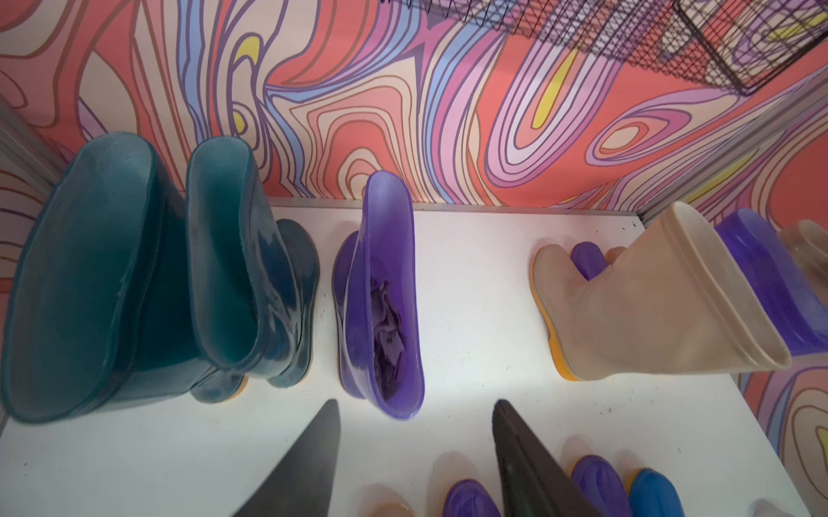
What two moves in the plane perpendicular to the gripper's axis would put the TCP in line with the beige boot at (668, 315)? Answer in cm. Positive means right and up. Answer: (+28.3, -11.4)
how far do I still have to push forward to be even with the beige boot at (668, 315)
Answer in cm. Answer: 19.6
